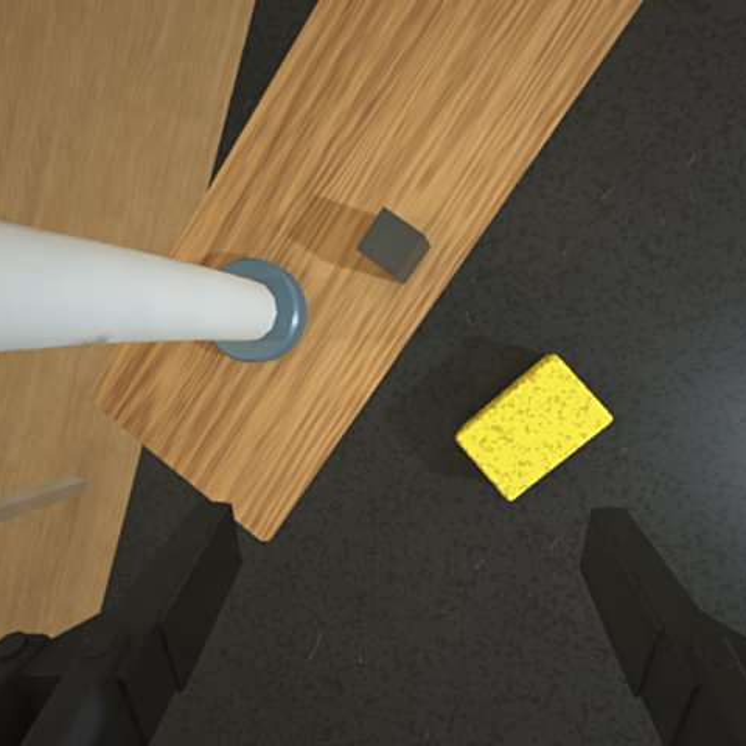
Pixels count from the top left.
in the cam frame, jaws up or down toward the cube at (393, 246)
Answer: Up
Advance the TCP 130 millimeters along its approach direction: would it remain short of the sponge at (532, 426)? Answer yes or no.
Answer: Yes
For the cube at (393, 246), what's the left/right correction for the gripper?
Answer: Left 16 millimeters
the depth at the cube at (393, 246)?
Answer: 338 millimeters
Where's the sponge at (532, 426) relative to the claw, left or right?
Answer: Right
